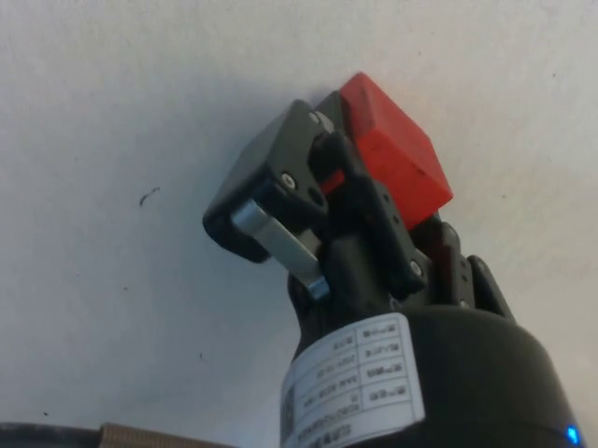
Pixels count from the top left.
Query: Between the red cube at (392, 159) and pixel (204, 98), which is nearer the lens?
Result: The red cube at (392, 159) is closest.
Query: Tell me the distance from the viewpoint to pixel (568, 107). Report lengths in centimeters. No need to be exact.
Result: That's 26 centimeters.
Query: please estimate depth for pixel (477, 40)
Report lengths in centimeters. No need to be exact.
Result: I'd estimate 24 centimeters.
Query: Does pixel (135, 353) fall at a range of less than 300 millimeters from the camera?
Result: Nope.
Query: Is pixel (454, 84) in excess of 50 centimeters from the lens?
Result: Nope.
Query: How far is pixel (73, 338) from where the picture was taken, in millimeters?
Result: Around 354 millimeters.
